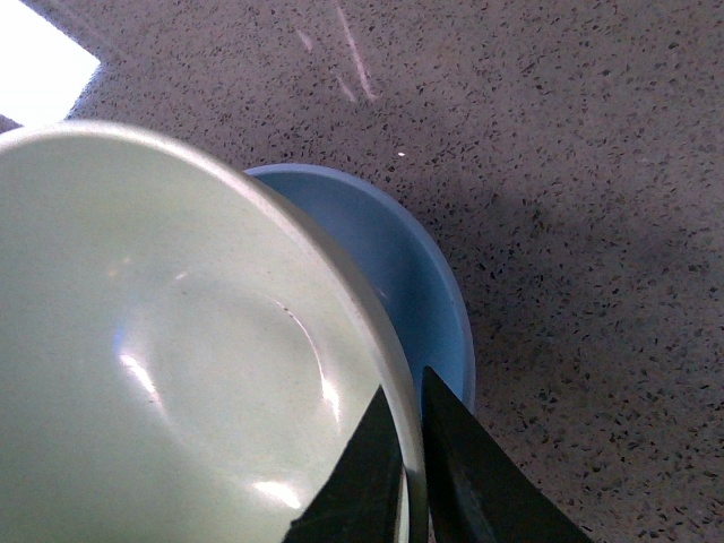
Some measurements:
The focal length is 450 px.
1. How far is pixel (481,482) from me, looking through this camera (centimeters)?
roughly 6.6 cm
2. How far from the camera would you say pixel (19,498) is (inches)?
roughly 5.1 in
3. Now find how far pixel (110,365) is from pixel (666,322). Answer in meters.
roughly 0.187 m
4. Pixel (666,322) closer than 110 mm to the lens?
no
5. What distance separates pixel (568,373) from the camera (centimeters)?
roughly 16.3 cm
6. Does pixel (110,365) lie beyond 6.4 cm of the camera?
yes
